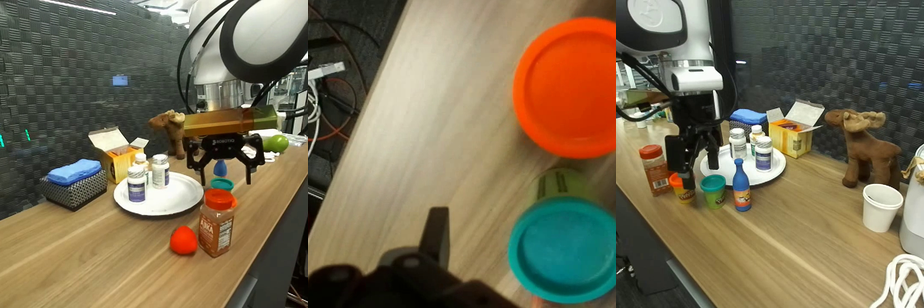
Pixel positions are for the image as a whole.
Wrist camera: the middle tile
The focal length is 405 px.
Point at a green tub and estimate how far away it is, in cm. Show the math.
Location: (568, 249)
Edge pixels: (516, 275), (605, 210)
Size in pixels = sqrt((605 - 516)^2 + (275 - 210)^2) = 110 px
Real size: about 4.9 cm
Distance from the camera = focal length * real size / size in pixels = 405 * 4.9 / 110 = 18.0 cm
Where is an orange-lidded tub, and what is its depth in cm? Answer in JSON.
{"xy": [584, 89], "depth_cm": 14.9}
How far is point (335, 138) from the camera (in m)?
1.409
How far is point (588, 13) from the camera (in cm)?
18.7
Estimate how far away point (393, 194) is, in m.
0.237
